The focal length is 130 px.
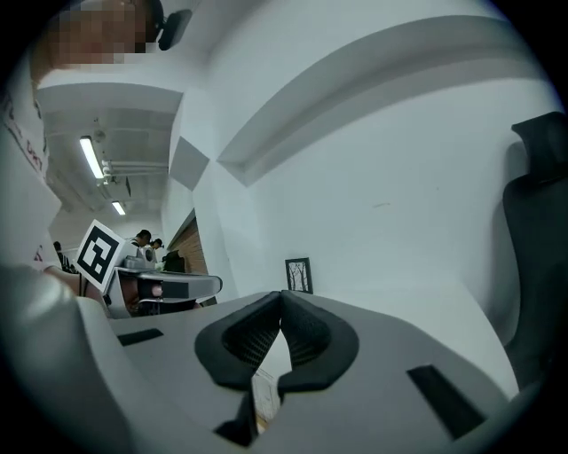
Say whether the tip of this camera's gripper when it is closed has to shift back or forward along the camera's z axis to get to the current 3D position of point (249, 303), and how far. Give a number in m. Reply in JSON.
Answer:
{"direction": "back", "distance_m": 0.026}

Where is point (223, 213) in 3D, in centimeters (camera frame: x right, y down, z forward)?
(-27.7, -6.1, 60.0)

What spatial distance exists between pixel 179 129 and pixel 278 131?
530 mm

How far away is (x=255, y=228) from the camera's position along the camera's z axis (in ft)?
2.329

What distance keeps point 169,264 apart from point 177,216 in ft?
3.141

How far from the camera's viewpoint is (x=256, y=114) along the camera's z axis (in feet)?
1.359

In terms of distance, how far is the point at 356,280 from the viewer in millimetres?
413

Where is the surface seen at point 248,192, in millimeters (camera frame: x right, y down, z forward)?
(-185, -186, 723)

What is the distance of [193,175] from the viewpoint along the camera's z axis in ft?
2.357

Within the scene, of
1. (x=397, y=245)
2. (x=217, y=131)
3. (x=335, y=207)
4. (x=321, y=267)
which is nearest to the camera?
(x=397, y=245)

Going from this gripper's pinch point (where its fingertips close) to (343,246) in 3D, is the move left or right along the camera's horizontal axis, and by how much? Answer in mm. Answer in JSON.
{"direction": "right", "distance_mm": 219}

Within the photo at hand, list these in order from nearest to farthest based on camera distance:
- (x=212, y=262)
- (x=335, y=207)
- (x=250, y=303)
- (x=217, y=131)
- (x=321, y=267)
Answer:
(x=250, y=303), (x=335, y=207), (x=321, y=267), (x=217, y=131), (x=212, y=262)

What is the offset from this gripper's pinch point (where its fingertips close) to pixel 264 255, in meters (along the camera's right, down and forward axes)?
(-0.090, 0.105, 0.595)

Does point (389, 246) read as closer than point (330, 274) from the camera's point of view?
Yes

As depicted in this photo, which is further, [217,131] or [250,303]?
[217,131]

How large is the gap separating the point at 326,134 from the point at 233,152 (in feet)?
1.467

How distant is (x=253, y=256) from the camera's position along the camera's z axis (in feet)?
2.185

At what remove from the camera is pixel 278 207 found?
0.603 metres

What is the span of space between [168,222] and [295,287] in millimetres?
3099

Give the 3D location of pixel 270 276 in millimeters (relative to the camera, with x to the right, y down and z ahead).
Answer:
(-64, 267, 687)

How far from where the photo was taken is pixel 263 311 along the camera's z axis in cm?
7.7

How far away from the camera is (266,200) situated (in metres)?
0.643

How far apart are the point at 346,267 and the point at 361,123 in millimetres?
490

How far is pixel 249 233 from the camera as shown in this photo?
0.681 metres

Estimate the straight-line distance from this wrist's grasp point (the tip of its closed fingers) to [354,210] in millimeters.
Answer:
394

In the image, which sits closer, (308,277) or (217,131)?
(308,277)

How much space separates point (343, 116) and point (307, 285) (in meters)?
0.651
